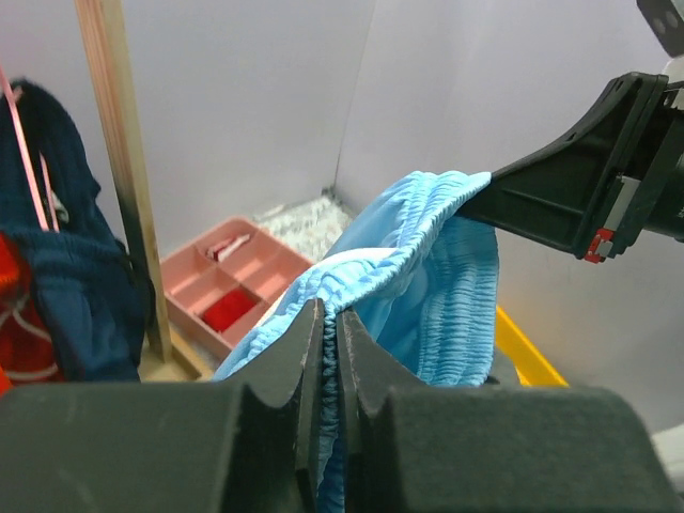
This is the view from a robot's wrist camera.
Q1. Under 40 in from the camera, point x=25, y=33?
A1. Yes.

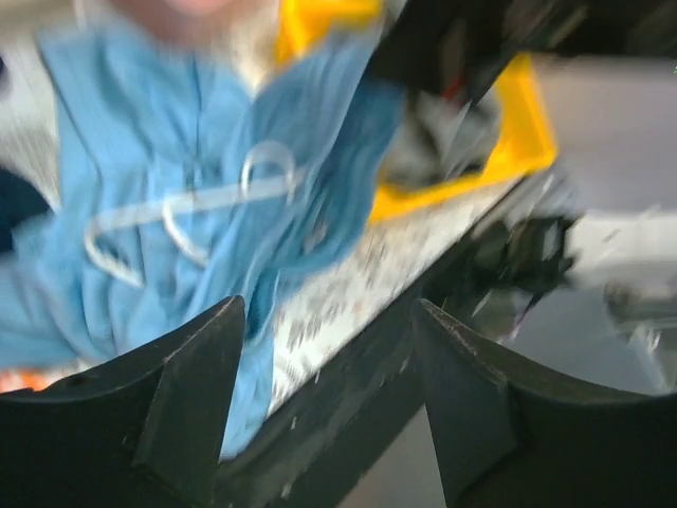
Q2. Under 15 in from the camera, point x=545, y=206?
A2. No.

